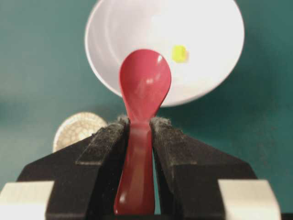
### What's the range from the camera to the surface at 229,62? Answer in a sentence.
The camera is 286 mm from the surface at 229,62.

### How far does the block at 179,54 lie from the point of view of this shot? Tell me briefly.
Looks like 340 mm.

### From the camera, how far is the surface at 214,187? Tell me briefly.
Estimated at 78 mm.

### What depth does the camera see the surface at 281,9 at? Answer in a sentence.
The surface at 281,9 sits about 371 mm away.

